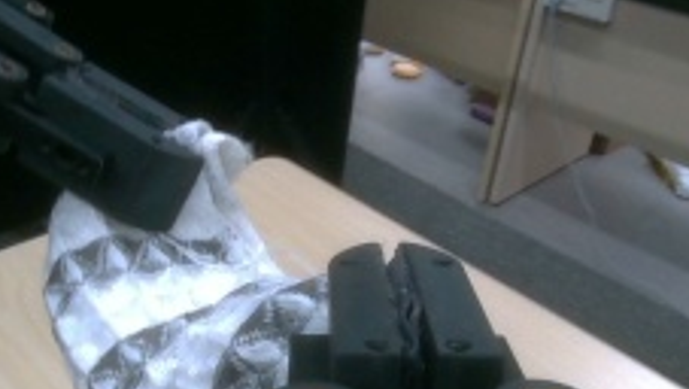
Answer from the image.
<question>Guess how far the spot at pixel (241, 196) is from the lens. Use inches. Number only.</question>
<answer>27.8</answer>
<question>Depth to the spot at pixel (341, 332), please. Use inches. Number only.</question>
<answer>3.2</answer>
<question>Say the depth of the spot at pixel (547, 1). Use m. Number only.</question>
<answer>1.648</answer>
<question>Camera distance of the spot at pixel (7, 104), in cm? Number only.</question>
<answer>14.9</answer>
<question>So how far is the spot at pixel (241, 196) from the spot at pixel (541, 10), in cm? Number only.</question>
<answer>121.3</answer>
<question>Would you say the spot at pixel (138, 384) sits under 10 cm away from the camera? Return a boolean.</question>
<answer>false</answer>
